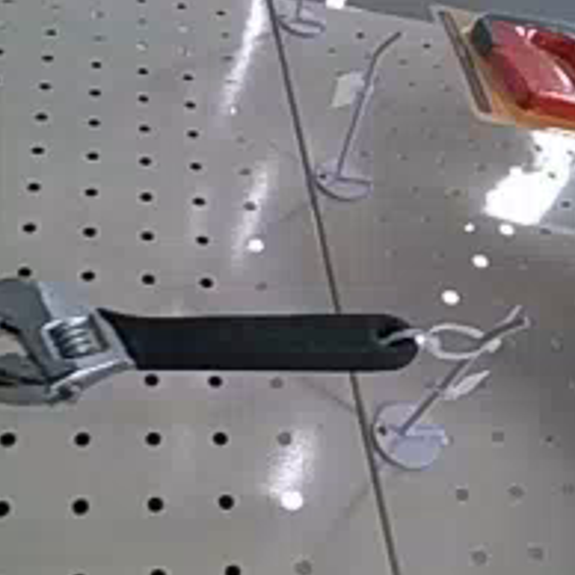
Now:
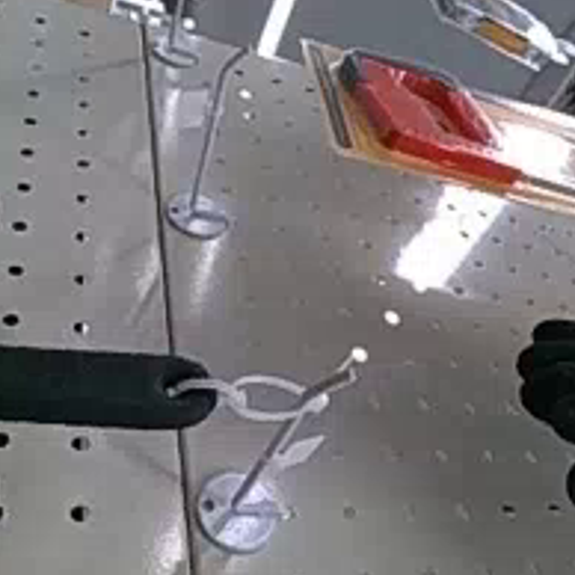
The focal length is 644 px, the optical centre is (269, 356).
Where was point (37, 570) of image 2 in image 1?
[258, 482]
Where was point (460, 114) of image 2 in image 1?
out of view
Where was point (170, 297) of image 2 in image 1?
[329, 257]
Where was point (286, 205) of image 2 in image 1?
[416, 164]
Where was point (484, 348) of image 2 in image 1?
out of view
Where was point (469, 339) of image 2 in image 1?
out of view
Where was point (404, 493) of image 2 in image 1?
[543, 420]
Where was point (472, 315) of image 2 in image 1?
out of view
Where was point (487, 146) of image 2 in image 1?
out of view
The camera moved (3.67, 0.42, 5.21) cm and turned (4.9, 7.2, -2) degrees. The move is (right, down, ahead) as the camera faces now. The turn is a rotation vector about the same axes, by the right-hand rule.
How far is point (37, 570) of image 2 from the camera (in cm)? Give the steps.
Match in image 1: (258, 482)
Lens distortion: small
With the camera's turn undone = (258, 482) rotated by (-4.9, -7.2, 2) degrees = (170, 540)
Parallax in x = 170 - 37 = 133 px
Pixels from centre = 170 - 269 = -99 px
Depth = (focal length * move right - pixels from centre * move ahead) / parallax = (644 * 3.67 - (-99) * 5.21) / 133 = (2363.48 - (-515.79)) / 133 = 2879.27 / 133 = 21.6 cm
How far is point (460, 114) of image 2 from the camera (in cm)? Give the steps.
Match in image 1: out of view, so can't triangulate
Depth by eye ~ 35.0 cm
